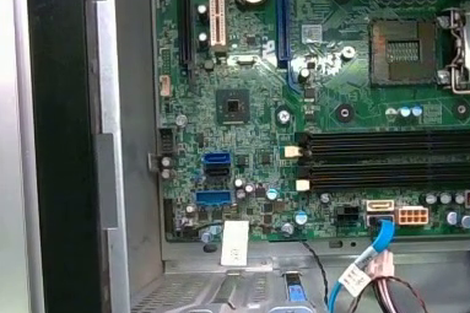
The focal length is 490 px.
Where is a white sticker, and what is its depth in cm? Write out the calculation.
Location: (236, 230)
Opposite edges: (234, 267), (236, 221)
Span in the image = √((236 − 234)² + (267 − 221)²) = 46 px
Physical span ≈ 2.5 cm
Depth = focal length × physical span / span in the image = 490 × 2.5 / 46 = 26.6 cm
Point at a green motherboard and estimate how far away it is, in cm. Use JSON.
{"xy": [303, 49], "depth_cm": 30.8}
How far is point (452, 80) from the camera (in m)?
0.306
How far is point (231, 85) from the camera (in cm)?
31.0
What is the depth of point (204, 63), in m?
0.308
